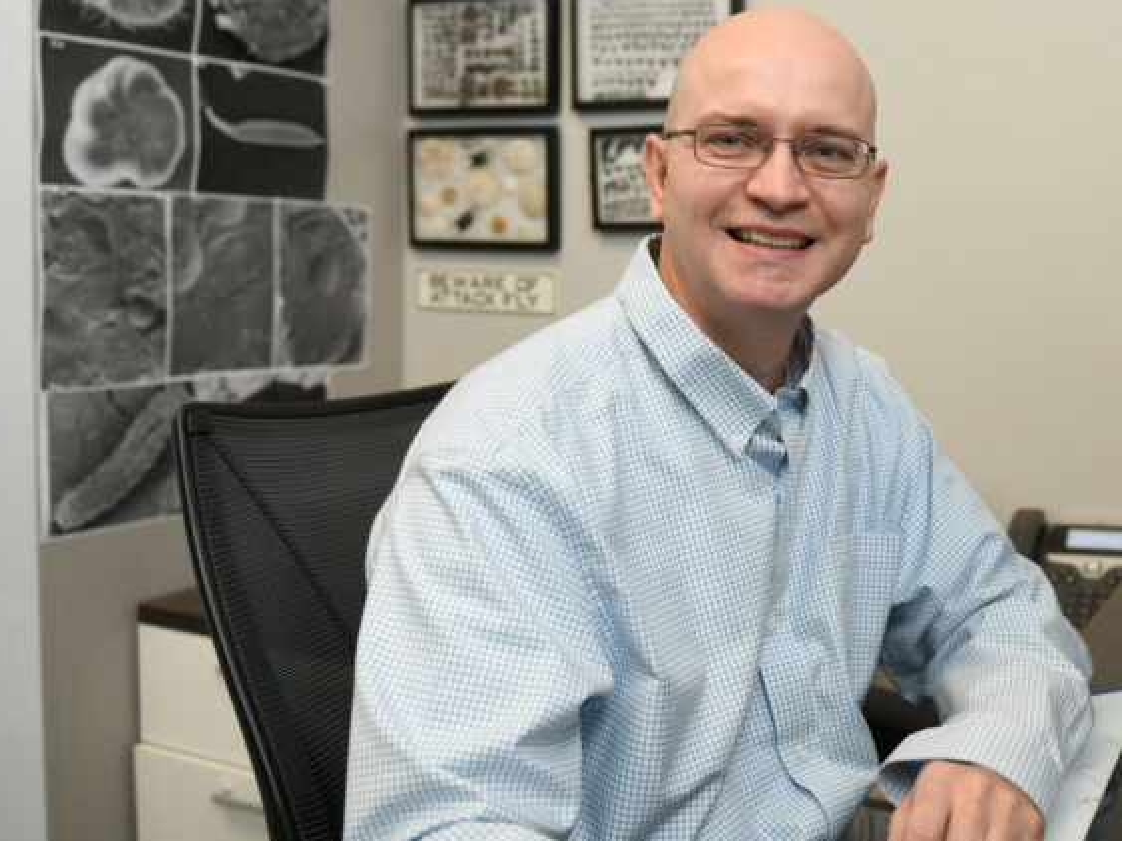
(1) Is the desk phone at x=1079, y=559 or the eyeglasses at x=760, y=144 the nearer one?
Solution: the eyeglasses
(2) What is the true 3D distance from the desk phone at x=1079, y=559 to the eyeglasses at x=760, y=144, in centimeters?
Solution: about 92.8 cm
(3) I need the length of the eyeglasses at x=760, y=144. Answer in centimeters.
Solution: about 16.3 cm
